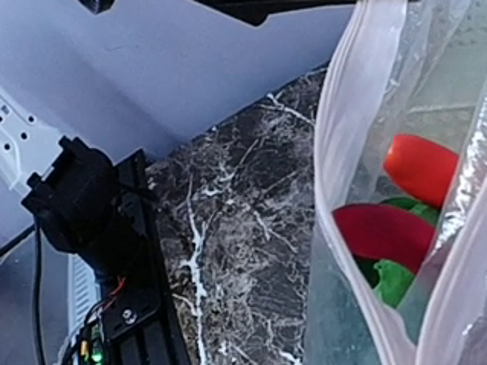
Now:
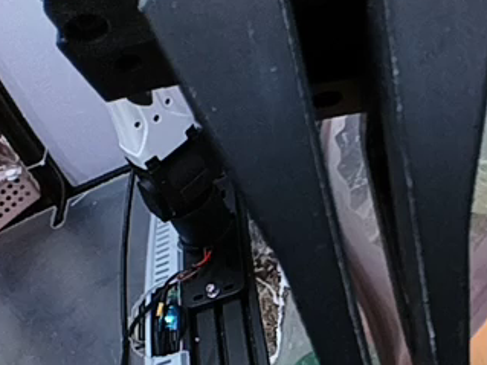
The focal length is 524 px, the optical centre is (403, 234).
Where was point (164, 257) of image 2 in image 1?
[83, 296]
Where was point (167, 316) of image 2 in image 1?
[94, 355]
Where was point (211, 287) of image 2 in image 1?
[128, 313]
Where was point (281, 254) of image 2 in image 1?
moved
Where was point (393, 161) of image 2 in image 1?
moved
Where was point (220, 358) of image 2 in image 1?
out of view
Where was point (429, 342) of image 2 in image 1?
moved
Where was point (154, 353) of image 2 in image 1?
out of view
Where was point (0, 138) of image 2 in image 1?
out of view
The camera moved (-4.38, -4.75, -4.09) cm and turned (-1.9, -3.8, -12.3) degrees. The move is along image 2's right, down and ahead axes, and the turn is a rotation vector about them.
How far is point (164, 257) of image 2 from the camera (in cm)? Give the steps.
Match in image 1: (83, 296)
Lens distortion: too large to triangulate
Estimated depth ≈ 55.9 cm
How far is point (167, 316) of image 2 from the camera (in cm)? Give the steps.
Match in image 1: (94, 355)
Lens distortion: too large to triangulate
Estimated depth ≈ 50.3 cm
